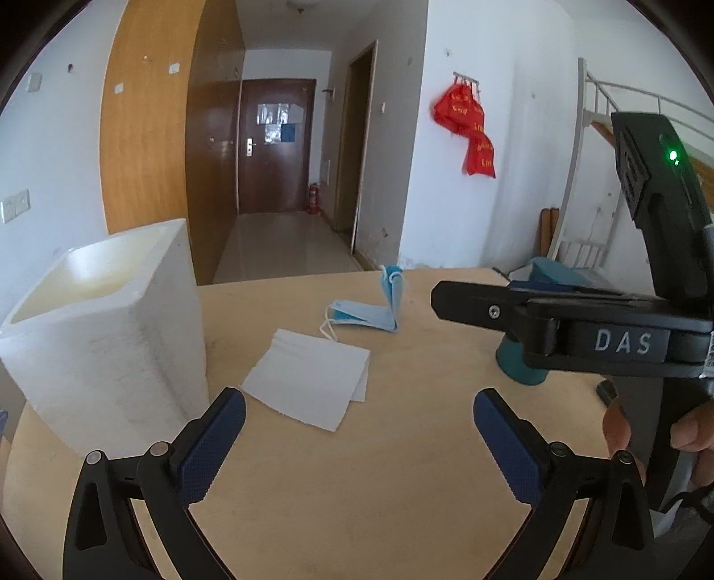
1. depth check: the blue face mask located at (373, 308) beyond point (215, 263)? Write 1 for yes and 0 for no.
0
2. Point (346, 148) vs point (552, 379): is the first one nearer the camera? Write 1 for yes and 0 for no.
0
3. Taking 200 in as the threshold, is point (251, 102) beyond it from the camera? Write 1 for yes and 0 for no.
0
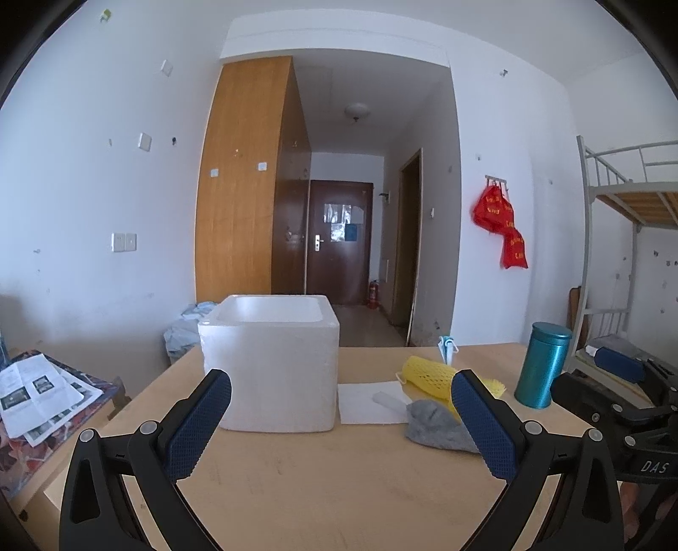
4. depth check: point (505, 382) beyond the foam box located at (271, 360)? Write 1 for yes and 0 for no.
1
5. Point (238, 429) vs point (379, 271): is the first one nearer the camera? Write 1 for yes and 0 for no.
1
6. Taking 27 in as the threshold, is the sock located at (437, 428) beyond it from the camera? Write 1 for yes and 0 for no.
0
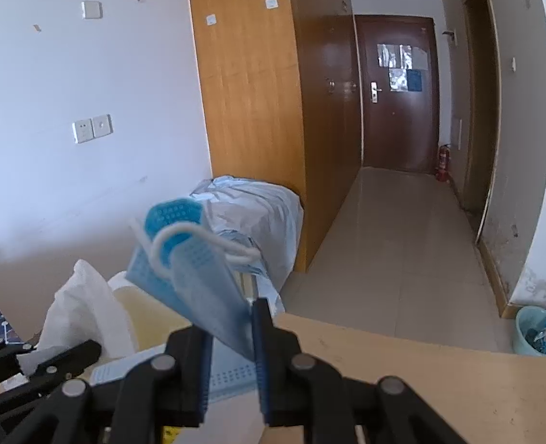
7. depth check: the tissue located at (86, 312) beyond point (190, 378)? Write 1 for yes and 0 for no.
1
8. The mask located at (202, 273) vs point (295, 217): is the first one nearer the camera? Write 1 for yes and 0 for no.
1
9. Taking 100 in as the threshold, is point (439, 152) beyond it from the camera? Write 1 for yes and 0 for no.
1
